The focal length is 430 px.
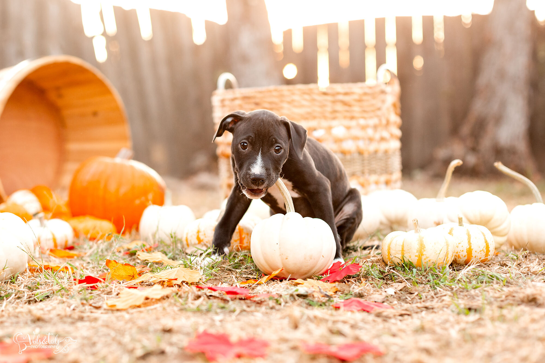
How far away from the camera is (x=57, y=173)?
5227mm

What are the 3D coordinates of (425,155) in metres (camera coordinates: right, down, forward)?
(2.84, -0.48, 7.95)

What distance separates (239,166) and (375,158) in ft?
8.71

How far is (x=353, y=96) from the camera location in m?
4.44

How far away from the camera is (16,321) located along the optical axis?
170 cm

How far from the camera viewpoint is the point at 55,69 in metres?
4.72

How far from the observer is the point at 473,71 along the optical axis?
7.65 meters

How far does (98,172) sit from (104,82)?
126cm

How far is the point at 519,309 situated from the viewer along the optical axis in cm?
167

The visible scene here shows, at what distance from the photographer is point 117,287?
6.85 feet

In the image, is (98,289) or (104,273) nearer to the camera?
(98,289)

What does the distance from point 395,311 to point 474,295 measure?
0.44 m

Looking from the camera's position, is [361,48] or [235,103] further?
[361,48]

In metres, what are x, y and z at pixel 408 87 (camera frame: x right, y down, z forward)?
(2.49, -1.72, 7.89)

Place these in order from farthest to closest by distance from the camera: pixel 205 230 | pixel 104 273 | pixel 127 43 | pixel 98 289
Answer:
pixel 127 43, pixel 205 230, pixel 104 273, pixel 98 289

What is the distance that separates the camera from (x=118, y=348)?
140cm

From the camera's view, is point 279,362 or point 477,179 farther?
point 477,179

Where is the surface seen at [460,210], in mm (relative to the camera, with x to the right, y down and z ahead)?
(1289, 197, 2947)

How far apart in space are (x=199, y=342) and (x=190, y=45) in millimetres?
6961

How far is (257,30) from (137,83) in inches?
86.9

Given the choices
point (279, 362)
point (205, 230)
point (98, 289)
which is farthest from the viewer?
point (205, 230)

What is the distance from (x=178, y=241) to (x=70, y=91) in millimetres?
2959

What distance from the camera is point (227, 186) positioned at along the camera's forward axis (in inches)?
182
